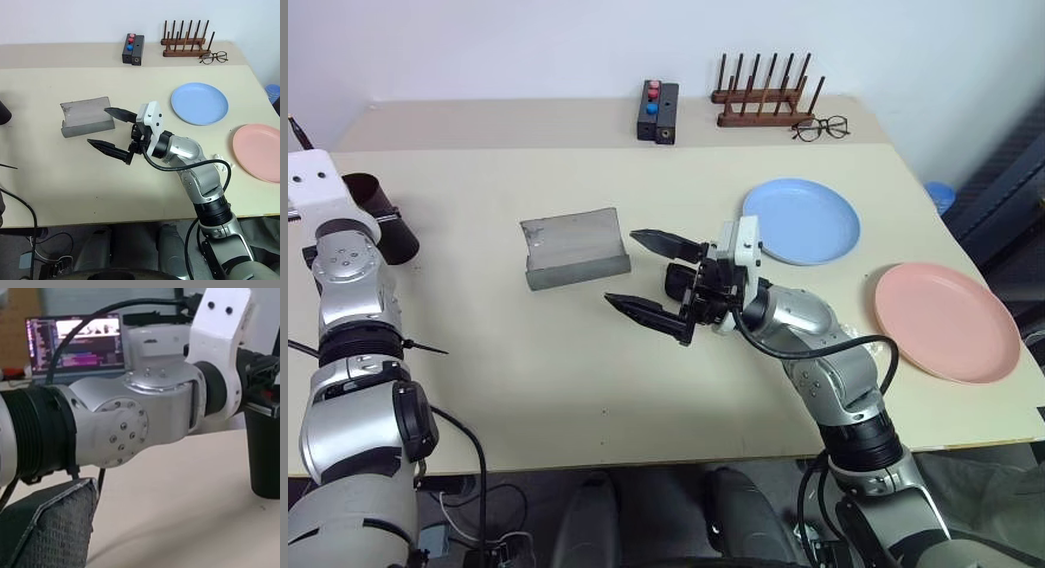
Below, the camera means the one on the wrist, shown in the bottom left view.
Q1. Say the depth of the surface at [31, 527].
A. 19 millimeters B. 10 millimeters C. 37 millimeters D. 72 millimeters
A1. D

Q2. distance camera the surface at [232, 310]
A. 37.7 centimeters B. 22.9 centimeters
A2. A

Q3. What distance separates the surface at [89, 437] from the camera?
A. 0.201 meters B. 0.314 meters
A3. B

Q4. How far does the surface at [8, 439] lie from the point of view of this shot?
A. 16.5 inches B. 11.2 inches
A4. B

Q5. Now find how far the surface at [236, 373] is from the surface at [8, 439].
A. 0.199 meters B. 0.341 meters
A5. A

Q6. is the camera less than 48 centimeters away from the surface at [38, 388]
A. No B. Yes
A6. B

